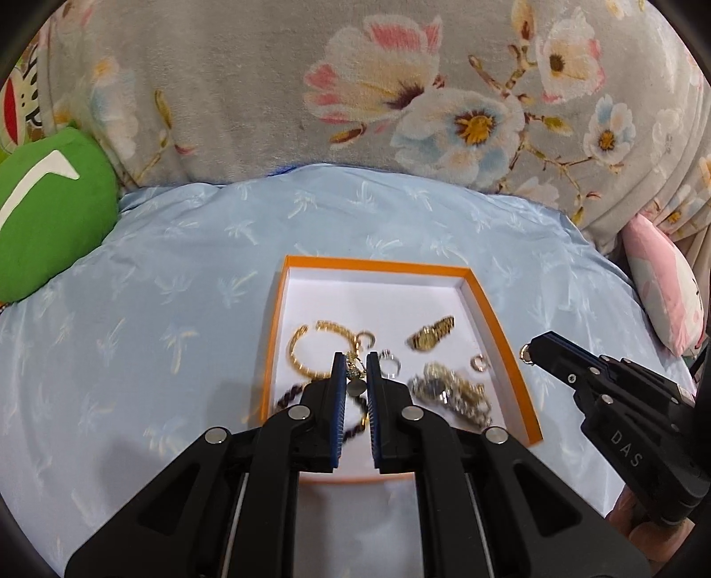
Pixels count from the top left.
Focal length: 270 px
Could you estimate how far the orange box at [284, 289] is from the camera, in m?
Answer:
0.253 meters
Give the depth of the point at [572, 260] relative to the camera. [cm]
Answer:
41.6 centimeters
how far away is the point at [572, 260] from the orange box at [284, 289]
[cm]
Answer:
52.6 centimeters
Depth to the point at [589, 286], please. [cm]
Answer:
37.1 centimeters
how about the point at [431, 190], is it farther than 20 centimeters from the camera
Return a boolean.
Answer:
true
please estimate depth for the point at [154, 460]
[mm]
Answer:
128 millimeters
